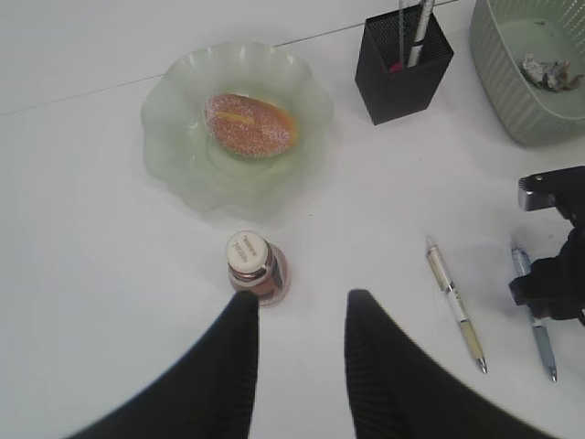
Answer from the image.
How far away from the viewer does pixel (382,337) sit?
a. 13.7 inches
b. 7.0 inches
c. 3.6 inches
d. 26.6 inches
c
I'd like to know the distance between pixel (150,349) and pixel (239,415).
a. 105.0 inches
b. 17.0 inches
c. 57.3 inches
d. 31.2 inches
b
how far past pixel (150,349) is pixel (18,150), depth-wise
a. 6.4 inches
b. 3.2 inches
c. 1.6 inches
d. 12.9 inches
b
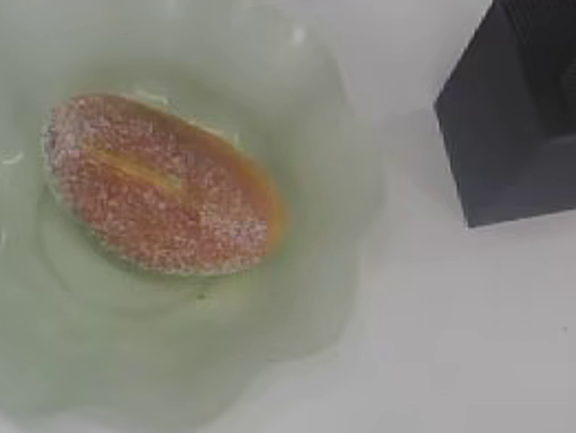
How far away from the viewer does pixel (413,166) sit?
a. 21.8 inches
b. 38.9 inches
a
I'd like to know the distance between pixel (299,321) and pixel (243,416).
a. 0.6 inches
b. 2.2 inches
c. 1.1 inches
d. 4.4 inches
b
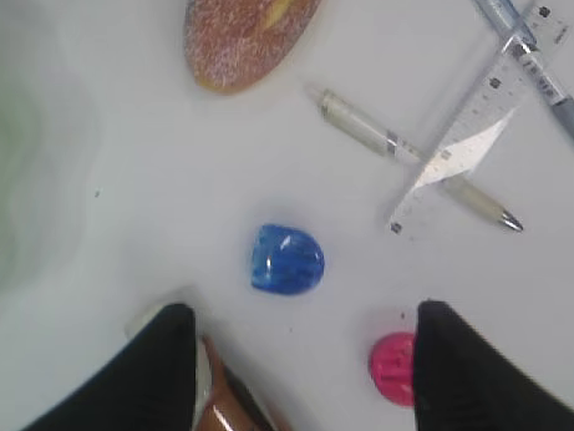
How far away from the viewer does pixel (301,198) sit?
a. 14.1 inches
b. 23.8 inches
a
I'd like to know the distance between pixel (537,310) and pixel (301,198).
a. 5.9 inches
b. 3.2 inches
c. 11.0 inches
d. 1.7 inches
a
